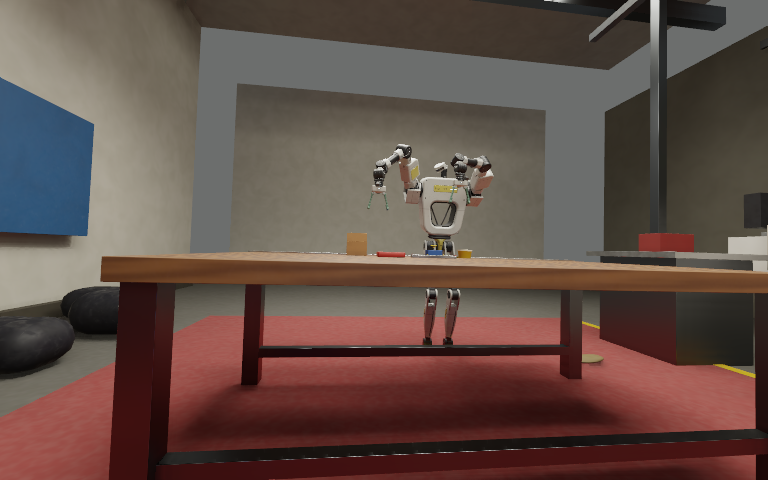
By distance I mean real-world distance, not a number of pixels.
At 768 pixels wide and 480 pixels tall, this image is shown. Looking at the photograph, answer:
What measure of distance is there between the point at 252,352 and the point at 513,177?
33.921ft

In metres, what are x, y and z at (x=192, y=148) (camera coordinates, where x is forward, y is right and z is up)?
(6.809, -4.115, 1.966)

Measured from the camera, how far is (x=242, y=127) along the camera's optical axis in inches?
376.61

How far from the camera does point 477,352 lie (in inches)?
86.15

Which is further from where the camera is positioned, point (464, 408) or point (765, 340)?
point (464, 408)

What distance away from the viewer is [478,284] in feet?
3.237

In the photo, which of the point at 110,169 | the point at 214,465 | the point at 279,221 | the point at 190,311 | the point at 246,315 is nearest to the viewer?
the point at 214,465

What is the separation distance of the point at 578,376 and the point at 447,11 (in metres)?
6.881

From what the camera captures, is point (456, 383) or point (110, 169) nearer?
point (456, 383)

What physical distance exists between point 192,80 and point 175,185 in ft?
7.773

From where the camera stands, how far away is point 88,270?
4170 millimetres

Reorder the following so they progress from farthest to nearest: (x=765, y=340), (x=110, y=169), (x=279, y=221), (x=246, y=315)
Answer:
(x=279, y=221) → (x=110, y=169) → (x=246, y=315) → (x=765, y=340)

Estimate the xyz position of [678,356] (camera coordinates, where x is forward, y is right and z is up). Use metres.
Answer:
(2.626, 2.441, -0.965)

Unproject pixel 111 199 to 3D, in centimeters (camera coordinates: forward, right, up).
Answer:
(453.2, -389.7, 57.9)

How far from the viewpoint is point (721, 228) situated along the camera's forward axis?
5.492 metres

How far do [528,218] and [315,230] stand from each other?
6.982m

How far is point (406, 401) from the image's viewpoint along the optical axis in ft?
6.081

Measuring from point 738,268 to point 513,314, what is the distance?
242.3cm

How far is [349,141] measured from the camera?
9933 mm

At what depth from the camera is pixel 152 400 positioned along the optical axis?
901 millimetres

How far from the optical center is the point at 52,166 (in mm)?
3410

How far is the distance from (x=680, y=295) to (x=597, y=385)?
1.239 meters

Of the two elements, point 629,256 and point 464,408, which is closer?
point 464,408
